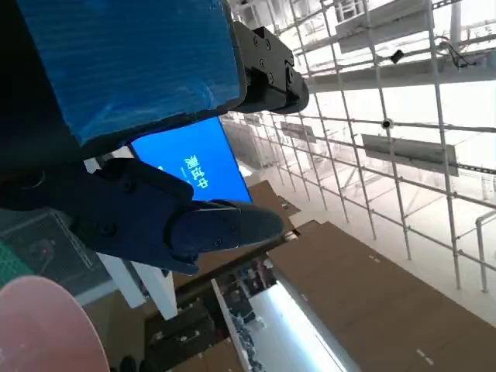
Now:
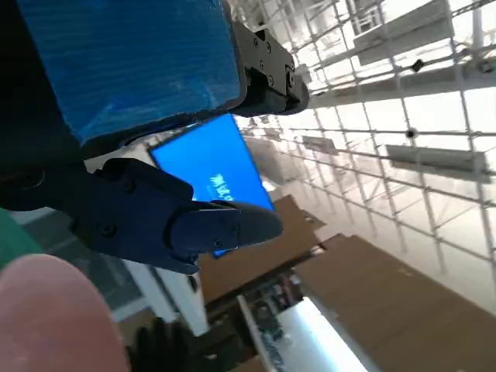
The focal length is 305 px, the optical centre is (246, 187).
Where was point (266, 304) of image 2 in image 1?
[239, 288]
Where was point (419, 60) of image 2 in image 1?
[399, 51]
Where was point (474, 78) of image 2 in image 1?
[449, 72]
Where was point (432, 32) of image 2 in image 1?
[413, 23]
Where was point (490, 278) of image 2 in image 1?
[450, 265]
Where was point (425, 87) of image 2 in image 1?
[403, 78]
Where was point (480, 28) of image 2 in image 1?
[458, 22]
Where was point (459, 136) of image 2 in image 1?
[432, 128]
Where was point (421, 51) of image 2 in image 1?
[401, 42]
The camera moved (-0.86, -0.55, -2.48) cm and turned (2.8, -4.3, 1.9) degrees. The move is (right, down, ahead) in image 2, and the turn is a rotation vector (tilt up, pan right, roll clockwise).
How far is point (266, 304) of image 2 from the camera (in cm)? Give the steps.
Same point in image 1: (239, 288)
Lens distortion: small
Without the rotation = (239, 288) rotated by (-2.8, 4.3, -1.9) degrees = (266, 305)
Parallax in y = 305 - 304 = 1 px, too small to triangulate
Estimated depth ≈ 326.2 cm
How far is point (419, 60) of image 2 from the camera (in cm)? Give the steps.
Same point in image 1: (399, 51)
Lens distortion: small
Without the rotation = (399, 51) rotated by (-2.8, 4.3, -1.9) degrees = (421, 58)
Parallax in x = 421 - 419 = 2 px, too small to triangulate
Estimated depth ≈ 260.0 cm
